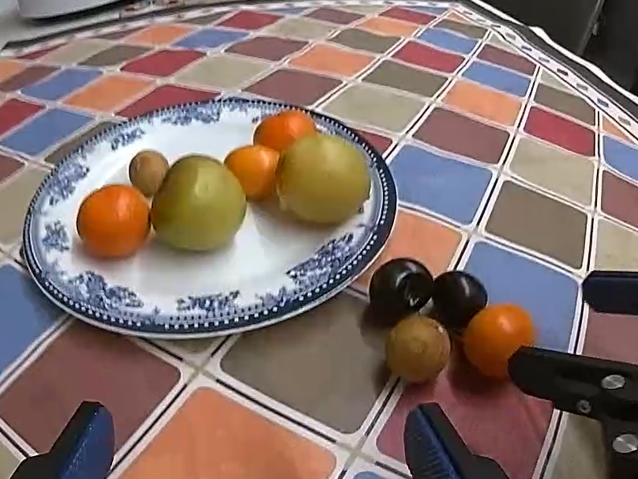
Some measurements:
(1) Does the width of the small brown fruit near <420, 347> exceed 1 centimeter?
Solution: Yes
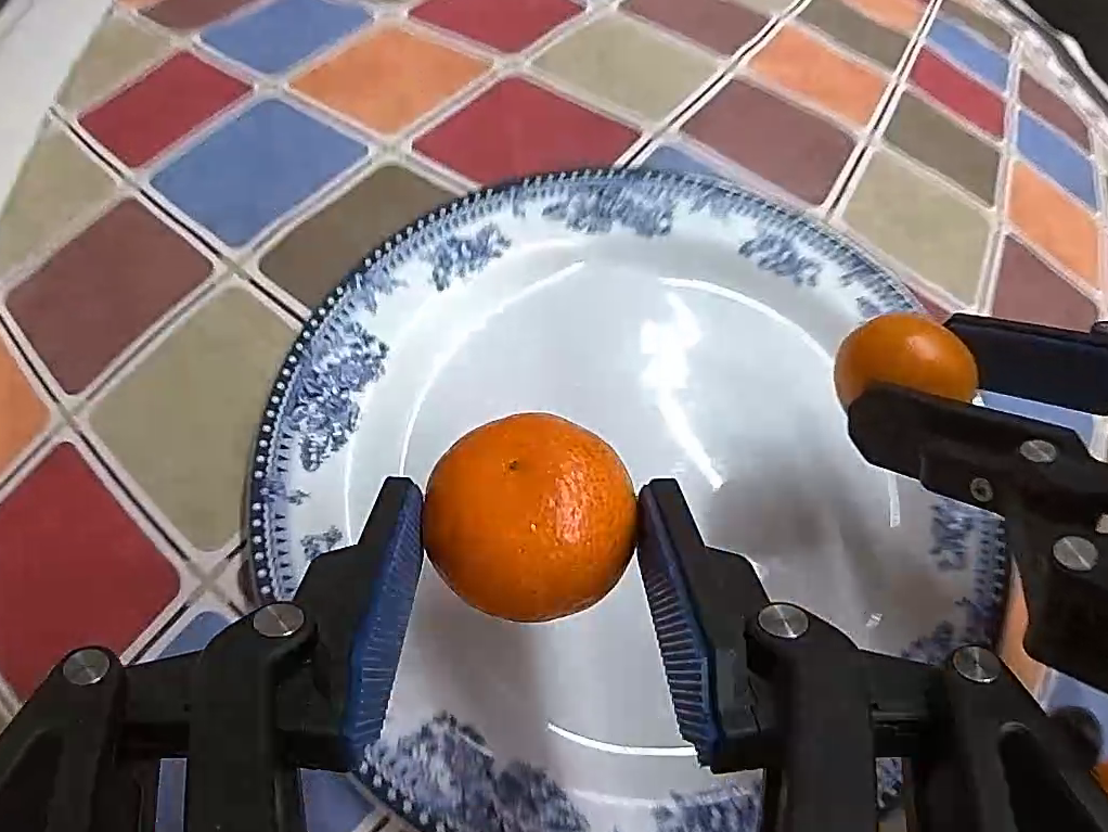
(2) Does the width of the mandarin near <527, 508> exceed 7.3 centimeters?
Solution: No
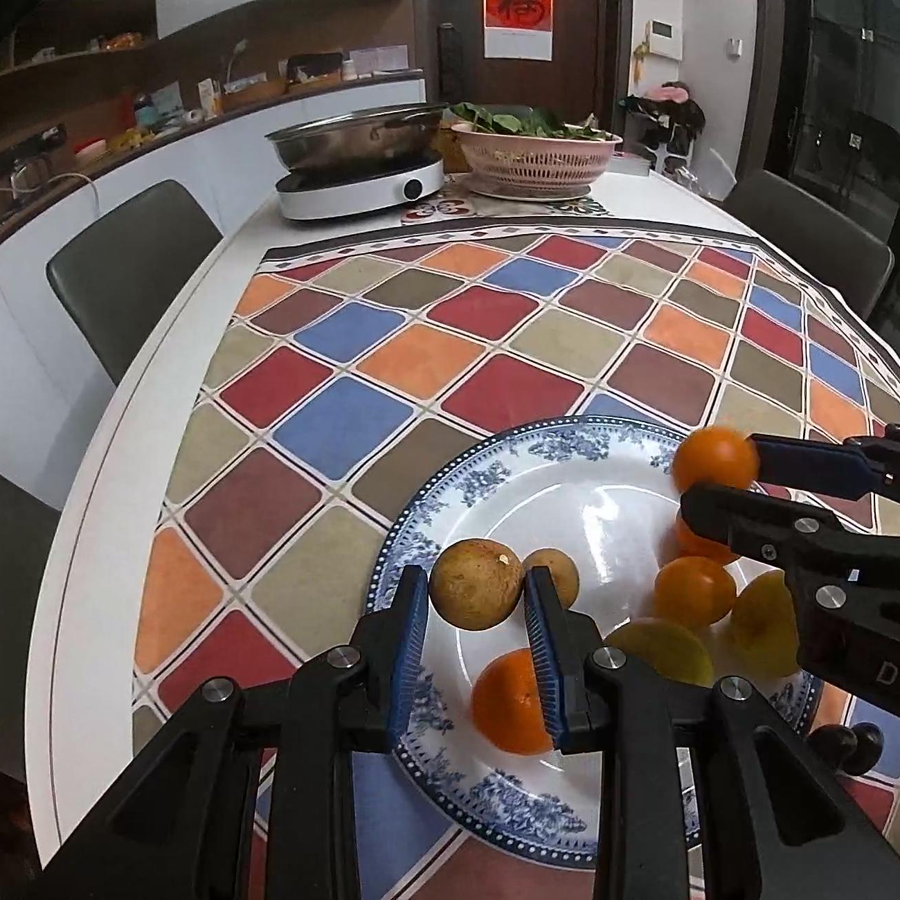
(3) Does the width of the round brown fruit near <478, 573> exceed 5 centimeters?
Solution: No
